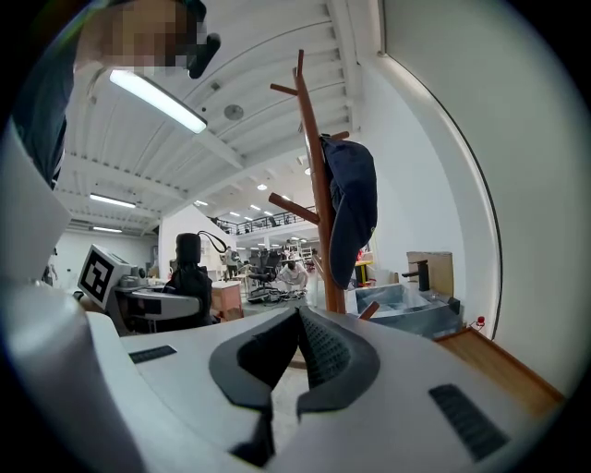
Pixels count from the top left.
The spot at (186, 287) from the spot at (396, 221), distance? Answer in m. -> I'd say 1.6 m.
Roughly how far is the spot at (204, 224) from the spot at (387, 150) in the actual scene? Answer in m. -> That's roughly 5.9 m.
distance camera the spot at (396, 221)
Answer in m. -> About 1.3 m.
depth from camera for the spot at (271, 276)
Answer in m. -> Its depth is about 3.6 m.
How far is the spot at (387, 150) from me, looking through this camera? Answer in m. -> Around 1.1 m.
From the viewpoint of this shot, is the spot at (401, 155) under 0.67 m away? -> No.
Does the spot at (186, 287) or the spot at (394, 231) sit farther from the camera? -> The spot at (394, 231) is the more distant one.
